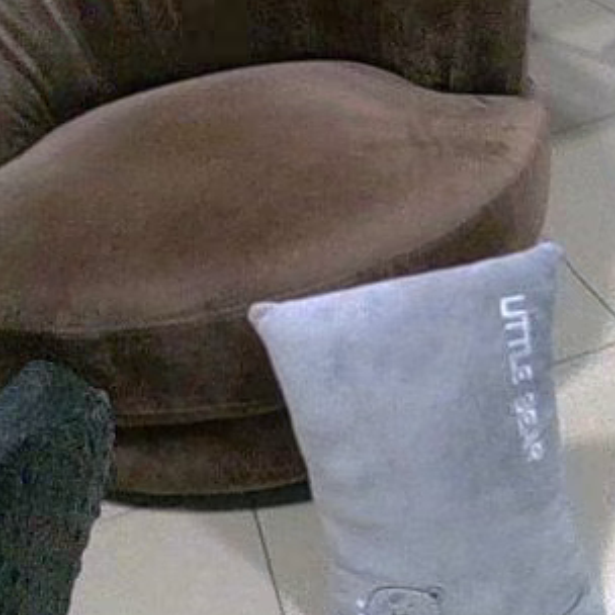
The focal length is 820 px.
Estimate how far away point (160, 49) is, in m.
1.131
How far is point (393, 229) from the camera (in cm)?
80.1
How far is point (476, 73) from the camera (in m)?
0.933
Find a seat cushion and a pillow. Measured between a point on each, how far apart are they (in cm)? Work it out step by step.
Seat cushion: pixel (112, 253), depth ≈ 81.8 cm
Pillow: pixel (417, 385), depth ≈ 71.9 cm
Offset across the image ≈ 31.7 cm
Depth offset = 81.8 - 71.9 = 9.9 cm
Total distance = sqrt(offset across the image^2 + depth offset^2) = sqrt(31.7^2 + 9.9^2) = 33.2 cm
